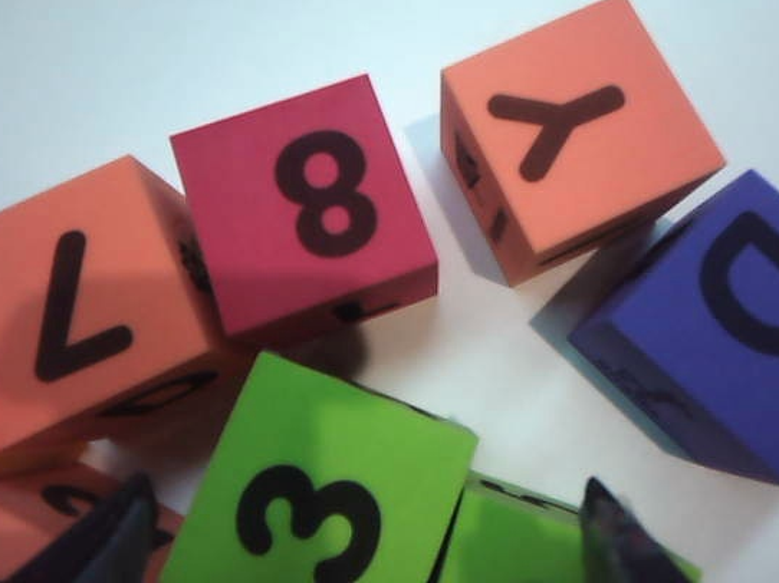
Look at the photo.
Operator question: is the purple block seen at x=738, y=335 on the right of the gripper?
yes
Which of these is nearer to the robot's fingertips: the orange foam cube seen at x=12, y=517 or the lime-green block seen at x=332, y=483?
the lime-green block
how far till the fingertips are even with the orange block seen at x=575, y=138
0.080 metres
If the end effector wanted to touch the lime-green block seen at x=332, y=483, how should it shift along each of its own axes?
left: 0.011 metres, down: 0.030 metres, forward: 0.029 metres
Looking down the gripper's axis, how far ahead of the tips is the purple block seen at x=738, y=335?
0.049 metres
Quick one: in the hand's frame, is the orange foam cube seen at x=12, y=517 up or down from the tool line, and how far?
down: 0.036 metres
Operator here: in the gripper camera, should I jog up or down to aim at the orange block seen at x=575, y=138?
up
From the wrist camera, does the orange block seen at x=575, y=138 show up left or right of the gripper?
right
